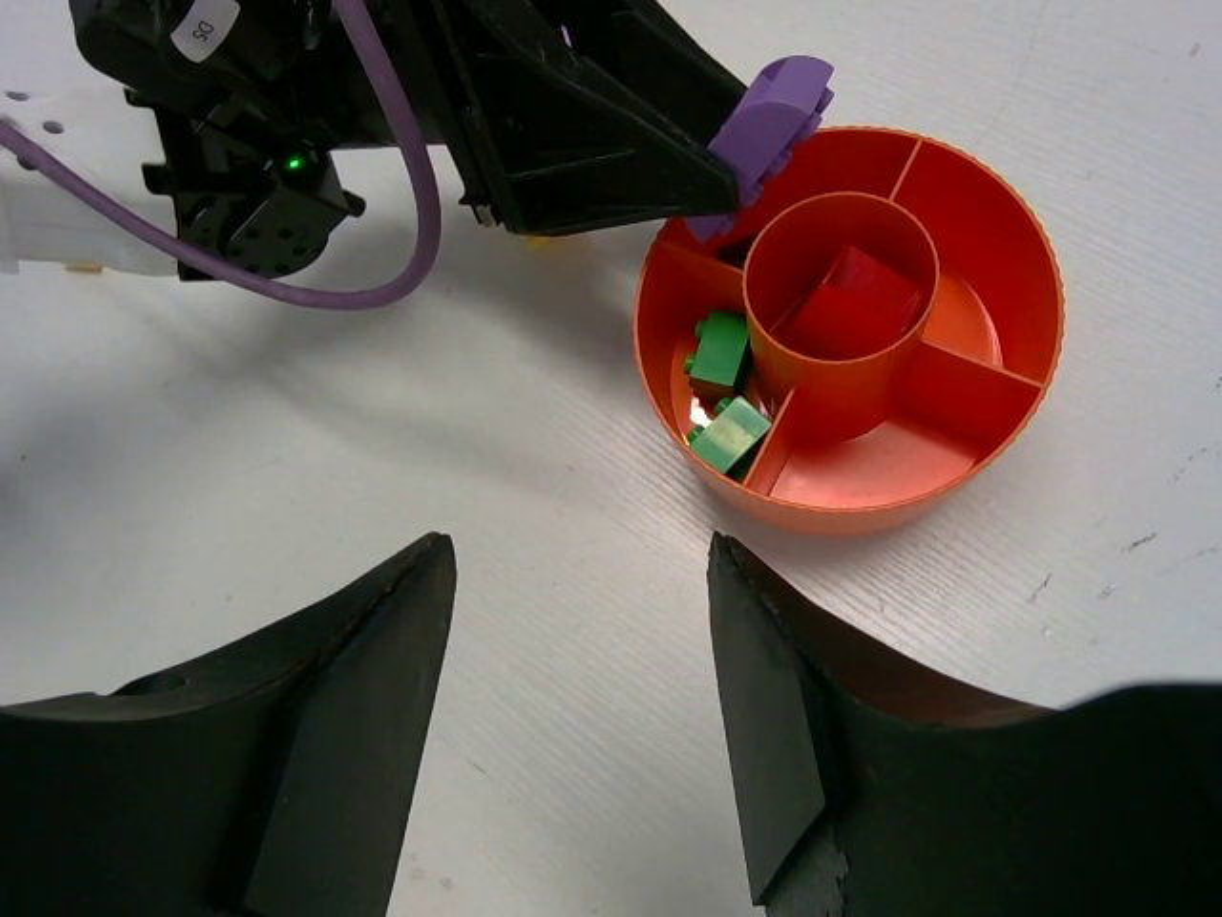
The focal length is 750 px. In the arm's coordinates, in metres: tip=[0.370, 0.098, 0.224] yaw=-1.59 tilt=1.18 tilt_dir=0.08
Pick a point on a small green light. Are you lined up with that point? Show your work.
Small green light: at (293, 167)
Going straight down, the gripper lands at: (700, 631)
Offset right in the picture ~ -0.152 m
Offset up in the picture ~ 0.181 m
Picture right, in the arm's axes = (cos(yaw), sin(yaw)) = (cos(-1.59), sin(-1.59)) = (-0.019, -1.000)
Picture up, in the arm's axes = (-sin(yaw), cos(yaw)) = (1.000, -0.019)
Move = offset right * picture right + offset up * picture up = -0.152 * (-0.019, -1.000) + 0.181 * (1.000, -0.019) = (0.184, 0.149) m
Goal = tip + move = (0.370, 0.098) + (0.184, 0.149) = (0.554, 0.247) m
Distance to move = sqrt(0.184**2 + 0.149**2) = 0.237 m
Lined up (within 0.02 m)? 0.237 >= 0.02, so no
